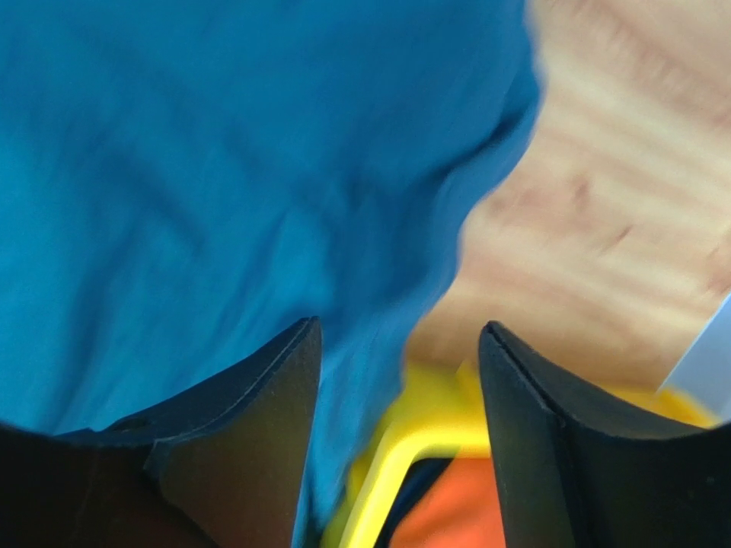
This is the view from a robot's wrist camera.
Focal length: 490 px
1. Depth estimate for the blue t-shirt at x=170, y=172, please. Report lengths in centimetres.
18.8 centimetres
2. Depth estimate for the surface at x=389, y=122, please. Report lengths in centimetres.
19.3 centimetres
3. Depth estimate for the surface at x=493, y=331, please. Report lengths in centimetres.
12.7 centimetres
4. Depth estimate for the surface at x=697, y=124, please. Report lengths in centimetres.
22.2 centimetres
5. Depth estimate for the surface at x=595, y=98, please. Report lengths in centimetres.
20.6 centimetres
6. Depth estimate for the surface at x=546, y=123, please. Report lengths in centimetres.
20.8 centimetres
